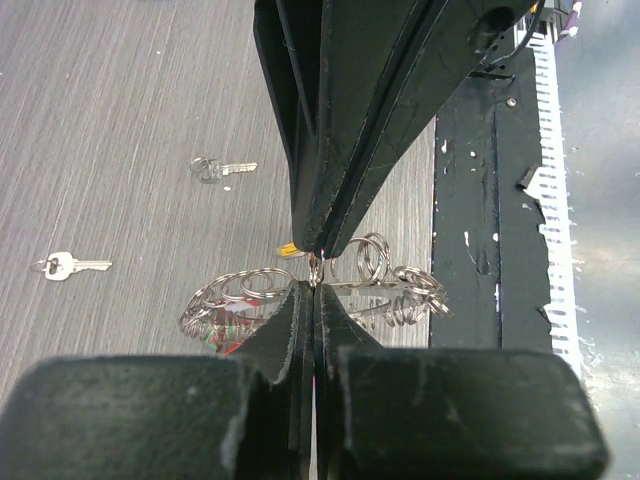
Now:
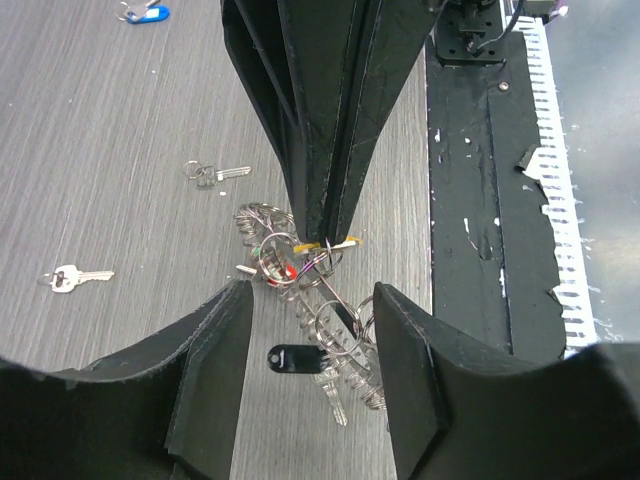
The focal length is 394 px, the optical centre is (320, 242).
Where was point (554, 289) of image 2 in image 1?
[544, 307]
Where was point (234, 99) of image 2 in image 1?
[242, 90]
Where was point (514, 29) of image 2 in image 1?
[526, 46]
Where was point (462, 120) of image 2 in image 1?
[469, 133]
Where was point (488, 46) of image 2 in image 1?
[500, 62]
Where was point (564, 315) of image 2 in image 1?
[552, 332]
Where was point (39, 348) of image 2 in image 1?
[30, 336]
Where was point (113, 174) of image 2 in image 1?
[112, 159]
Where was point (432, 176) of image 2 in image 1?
[437, 187]
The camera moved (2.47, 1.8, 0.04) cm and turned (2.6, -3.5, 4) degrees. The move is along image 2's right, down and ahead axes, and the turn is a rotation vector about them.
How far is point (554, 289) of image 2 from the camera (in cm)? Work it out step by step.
Match in image 1: (544, 307)
Lens distortion: small
Without the rotation = (544, 307) rotated by (-2.6, 3.5, -4) degrees = (584, 311)
Disparity in x = 584 - 554 = 30 px
Pixels from centre = 584 - 320 = 264 px
Depth = (focal length · move right - pixels from centre · move ahead) / disparity = (394 · 2.47 - 264 · 0.04) / 30 = (973.18 - 10.56) / 30 = 962.62 / 30 = 32.1 cm
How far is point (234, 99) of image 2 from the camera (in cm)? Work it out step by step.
Match in image 1: (242, 90)
Lens distortion: small
Without the rotation = (242, 90) rotated by (-2.6, 3.5, -4) degrees = (258, 116)
Disparity in x = 258 - 234 = 24 px
Pixels from centre = 258 - 320 = -62 px
Depth = (focal length · move right - pixels from centre · move ahead) / disparity = (394 · 2.47 - (-62) · 0.04) / 24 = (973.18 - (-2.48)) / 24 = 975.66 / 24 = 40.7 cm
